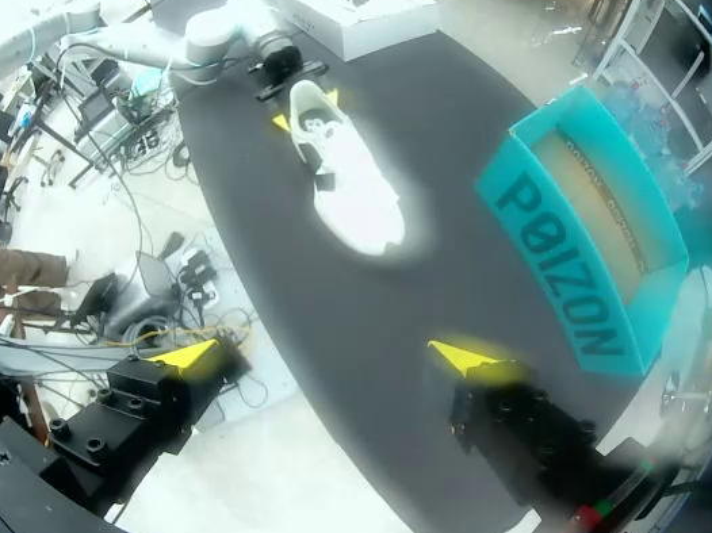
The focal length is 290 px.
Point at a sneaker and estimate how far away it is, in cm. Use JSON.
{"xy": [343, 172], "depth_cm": 37.4}
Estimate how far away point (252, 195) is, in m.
0.480
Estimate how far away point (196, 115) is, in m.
0.567
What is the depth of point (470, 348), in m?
0.364
